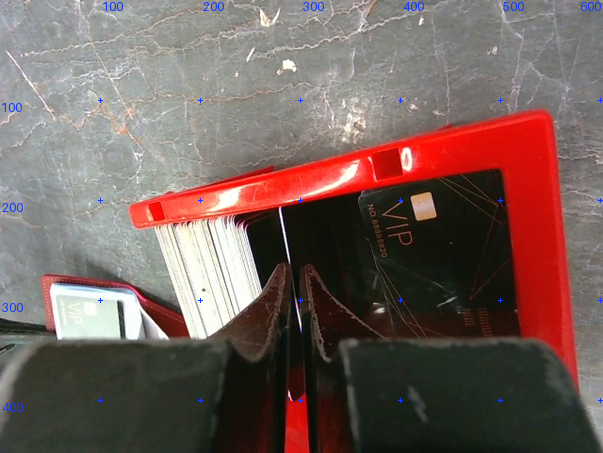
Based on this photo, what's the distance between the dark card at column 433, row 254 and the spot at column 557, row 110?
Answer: About 7.0 centimetres
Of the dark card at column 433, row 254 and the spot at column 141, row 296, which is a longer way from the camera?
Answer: The spot at column 141, row 296
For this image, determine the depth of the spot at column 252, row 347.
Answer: About 7.3 centimetres
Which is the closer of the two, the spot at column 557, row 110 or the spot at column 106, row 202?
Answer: The spot at column 557, row 110
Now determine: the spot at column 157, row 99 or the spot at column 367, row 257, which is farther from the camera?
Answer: The spot at column 157, row 99
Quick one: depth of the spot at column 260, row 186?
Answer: About 11.2 centimetres
